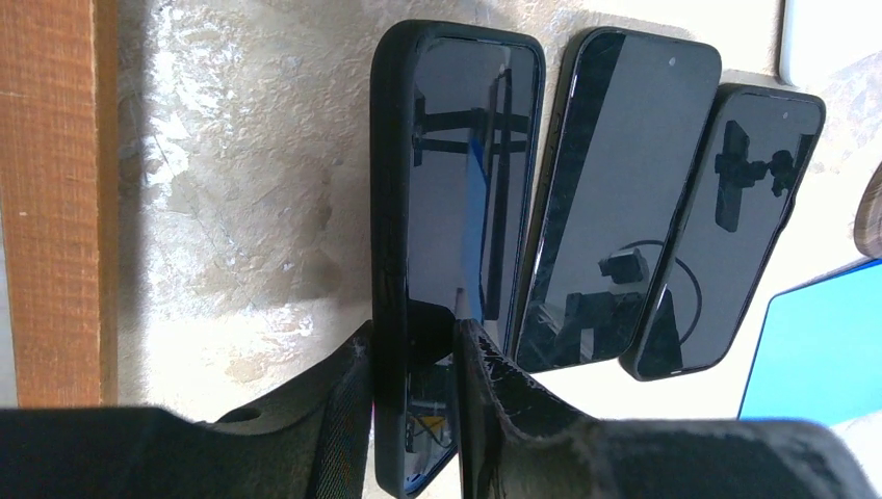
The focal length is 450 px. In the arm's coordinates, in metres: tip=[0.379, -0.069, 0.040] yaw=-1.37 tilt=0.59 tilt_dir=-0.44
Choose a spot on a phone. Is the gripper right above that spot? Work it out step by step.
Phone: at (458, 75)
Where the gripper would land: (424, 329)
Gap right in the picture ≈ 0.011 m
Gap up in the picture ≈ 0.078 m
Picture right, in the arm's axes = (cos(yaw), sin(yaw)) = (cos(-1.37), sin(-1.37)) = (0.199, -0.980)
Picture up, in the arm's axes = (-sin(yaw), cos(yaw)) = (0.980, 0.199)
Move = gap right × picture right + gap up × picture up = 0.011 × (0.199, -0.980) + 0.078 × (0.980, 0.199) = (0.079, 0.005) m
New position = tip + move = (0.379, -0.069) + (0.079, 0.005) = (0.458, -0.064) m
Length of the move = √(0.079² + 0.005²) = 0.079 m
Lined up (within 0.02 m)? 0.079 ≥ 0.02, so no
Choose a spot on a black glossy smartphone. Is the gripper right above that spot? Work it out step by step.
Black glossy smartphone: at (763, 130)
Where the gripper would land: (424, 329)
Gap right in the picture ≈ 0.166 m
Gap up in the picture ≈ 0.058 m
Picture right, in the arm's axes = (cos(yaw), sin(yaw)) = (cos(-1.37), sin(-1.37)) = (0.199, -0.980)
Picture up, in the arm's axes = (-sin(yaw), cos(yaw)) = (0.980, 0.199)
Move = gap right × picture right + gap up × picture up = 0.166 × (0.199, -0.980) + 0.058 × (0.980, 0.199) = (0.090, -0.151) m
New position = tip + move = (0.379, -0.069) + (0.090, -0.151) = (0.469, -0.220) m
Length of the move = √(0.090² + (-0.151)²) = 0.176 m
Lined up (within 0.02 m)? 0.176 ≥ 0.02, so no
